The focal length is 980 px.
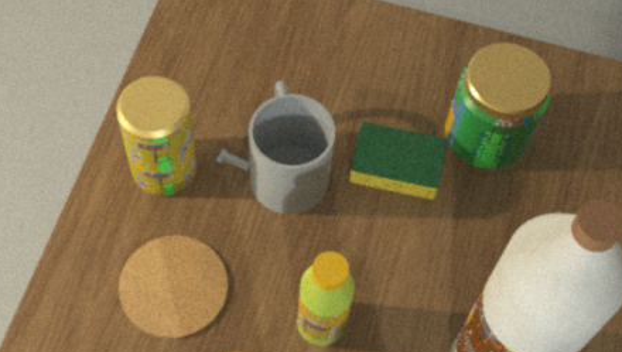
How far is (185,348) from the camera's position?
2.954 feet

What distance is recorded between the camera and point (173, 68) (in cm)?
104.6

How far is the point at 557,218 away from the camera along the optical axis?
2.251 ft

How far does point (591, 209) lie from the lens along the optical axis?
63.7 centimetres

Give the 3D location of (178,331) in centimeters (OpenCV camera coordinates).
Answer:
(-12.3, 14.5, 90.4)

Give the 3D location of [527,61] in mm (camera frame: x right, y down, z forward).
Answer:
(204, -108, 938)

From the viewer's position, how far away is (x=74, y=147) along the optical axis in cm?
191.9

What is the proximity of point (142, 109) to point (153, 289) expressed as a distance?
6.82 inches

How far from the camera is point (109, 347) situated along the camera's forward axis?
897 mm

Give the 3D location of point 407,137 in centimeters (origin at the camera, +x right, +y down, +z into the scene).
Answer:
(9.6, -3.8, 98.3)

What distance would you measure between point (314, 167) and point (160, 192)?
0.167 m

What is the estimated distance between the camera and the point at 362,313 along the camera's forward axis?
0.925m

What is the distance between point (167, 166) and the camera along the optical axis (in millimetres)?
918

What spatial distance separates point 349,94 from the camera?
104.0 centimetres
